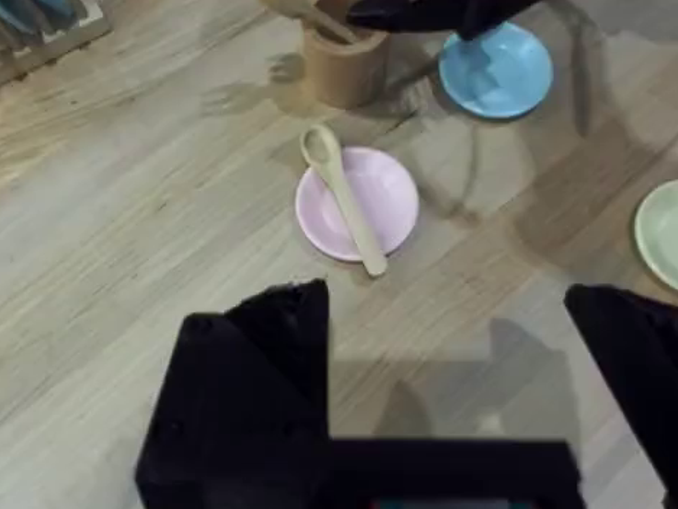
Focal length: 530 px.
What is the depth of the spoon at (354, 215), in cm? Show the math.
Real span ≈ 10.9 cm
Edges: (310, 127), (383, 272)
Span in pixels = √((383 - 310)² + (272 - 127)²) = 162 px
Depth = focal length × real span / span in pixels = 530 × 10.9 / 162 = 35.7 cm
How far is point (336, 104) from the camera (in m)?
0.370
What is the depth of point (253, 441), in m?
0.101
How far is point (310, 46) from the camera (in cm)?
32.8
